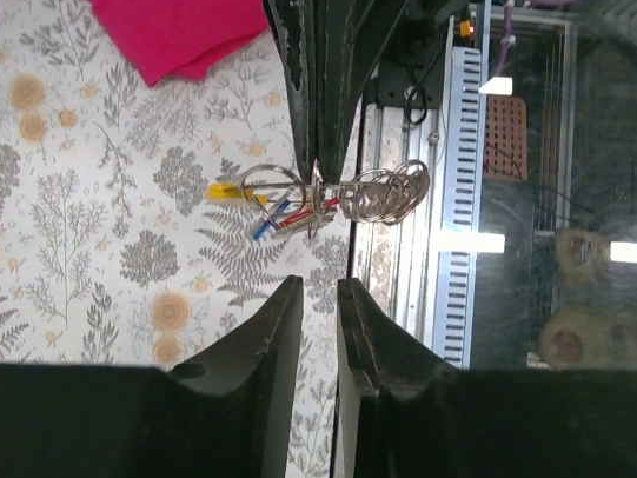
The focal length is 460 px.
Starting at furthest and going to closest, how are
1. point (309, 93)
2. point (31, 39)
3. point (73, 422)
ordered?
point (31, 39) > point (309, 93) > point (73, 422)

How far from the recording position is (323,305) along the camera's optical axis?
48.0 centimetres

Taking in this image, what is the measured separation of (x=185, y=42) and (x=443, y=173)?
0.304m

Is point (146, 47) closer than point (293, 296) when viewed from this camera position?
No

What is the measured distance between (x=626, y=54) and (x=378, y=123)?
0.298 metres

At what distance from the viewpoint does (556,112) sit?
0.493m

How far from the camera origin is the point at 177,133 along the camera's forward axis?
0.494 metres

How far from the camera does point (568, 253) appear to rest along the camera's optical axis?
1.577ft

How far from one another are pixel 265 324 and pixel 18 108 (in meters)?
0.535

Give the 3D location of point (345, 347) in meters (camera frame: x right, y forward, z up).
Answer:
(0.005, 0.091, -0.022)

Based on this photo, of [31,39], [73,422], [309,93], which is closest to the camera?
[73,422]

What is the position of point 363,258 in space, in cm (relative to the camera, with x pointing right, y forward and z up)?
(4.7, 48.3, -2.0)

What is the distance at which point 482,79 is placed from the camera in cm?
49.3

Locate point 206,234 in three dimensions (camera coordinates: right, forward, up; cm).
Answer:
(-11.8, 48.7, 0.5)

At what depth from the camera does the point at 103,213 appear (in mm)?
490

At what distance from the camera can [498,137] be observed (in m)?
0.491

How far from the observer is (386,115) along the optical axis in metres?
0.493

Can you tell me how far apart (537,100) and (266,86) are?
29.9 cm

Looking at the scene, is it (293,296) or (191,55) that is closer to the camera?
(293,296)

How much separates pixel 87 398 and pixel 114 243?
1.631 ft

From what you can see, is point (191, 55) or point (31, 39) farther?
point (31, 39)

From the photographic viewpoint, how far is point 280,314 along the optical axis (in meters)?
0.105

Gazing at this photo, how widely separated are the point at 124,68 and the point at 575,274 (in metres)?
0.537
